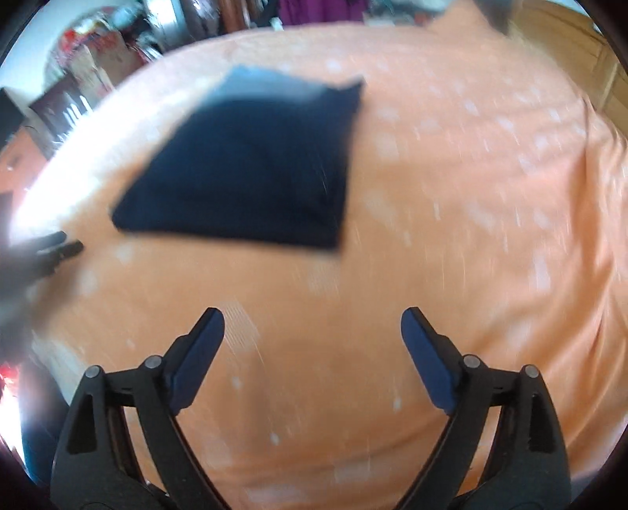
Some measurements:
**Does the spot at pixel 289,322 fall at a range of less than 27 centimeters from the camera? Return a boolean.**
true

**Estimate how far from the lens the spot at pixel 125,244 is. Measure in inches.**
Approximately 8.7 inches.

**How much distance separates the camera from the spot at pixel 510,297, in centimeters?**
Close to 14.8 centimeters.

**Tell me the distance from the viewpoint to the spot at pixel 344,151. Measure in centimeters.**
About 24.4 centimeters.

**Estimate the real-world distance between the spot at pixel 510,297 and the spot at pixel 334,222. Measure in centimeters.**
Roughly 16.6 centimeters in a straight line.

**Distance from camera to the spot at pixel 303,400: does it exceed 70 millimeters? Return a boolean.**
true

